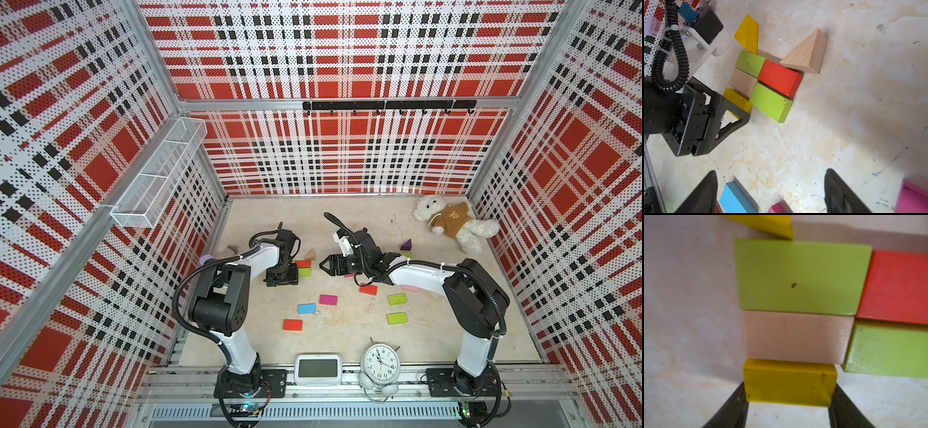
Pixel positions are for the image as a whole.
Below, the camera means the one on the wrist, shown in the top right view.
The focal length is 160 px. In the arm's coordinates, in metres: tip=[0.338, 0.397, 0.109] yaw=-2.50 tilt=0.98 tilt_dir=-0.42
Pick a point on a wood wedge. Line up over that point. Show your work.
Wood wedge: pixel (806, 54)
Spot straight below the gripper: (822, 169)
Offset right in the picture ≈ 0.008 m, after correcting for the viewing angle (in raw pixels, the point is left of the landing spot)
Offset up in the picture ≈ 0.110 m
Picture right, in the arm's axes = (cos(yaw), sin(yaw)) = (cos(-2.50), sin(-2.50)) = (-0.801, -0.598)
Picture up, in the arm's axes = (-sin(yaw), cos(yaw)) = (0.598, -0.801)
Move = offset right × picture right + offset up × picture up = 0.008 × (-0.801, -0.598) + 0.110 × (0.598, -0.801) = (0.059, -0.093) m
Target = tip + move = (0.338, 0.397) + (0.059, -0.093) = (0.397, 0.304) m
Distance to move = √(0.059² + (-0.093)²) = 0.110 m
Lined up to begin with (within 0.02 m)? 0.110 ≥ 0.02, so no
